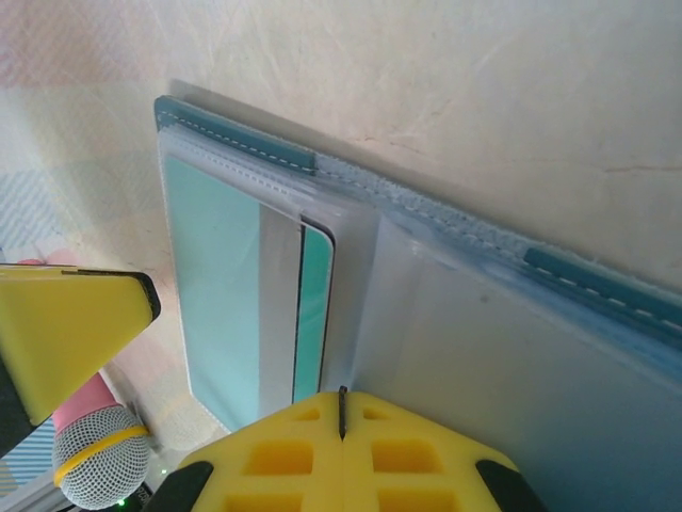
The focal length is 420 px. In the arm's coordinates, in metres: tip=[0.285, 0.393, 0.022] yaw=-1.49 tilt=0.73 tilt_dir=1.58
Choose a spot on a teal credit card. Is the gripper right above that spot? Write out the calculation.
Teal credit card: pixel (312, 320)
Where the gripper would land: (369, 392)
Gap right in the picture ≈ -0.008 m
Gap up in the picture ≈ 0.021 m
Picture right, in the arm's axes = (cos(yaw), sin(yaw)) = (cos(-1.49), sin(-1.49)) = (0.081, -0.997)
Picture up, in the arm's axes = (-sin(yaw), cos(yaw)) = (0.997, 0.081)
Move = gap right * picture right + gap up * picture up = -0.008 * (0.081, -0.997) + 0.021 * (0.997, 0.081) = (0.020, 0.010) m
Goal = tip + move = (0.285, 0.393) + (0.020, 0.010) = (0.305, 0.403) m
Distance to move = sqrt(0.020^2 + 0.010^2) = 0.022 m
Lined up (within 0.02 m)? 0.022 >= 0.02, so no
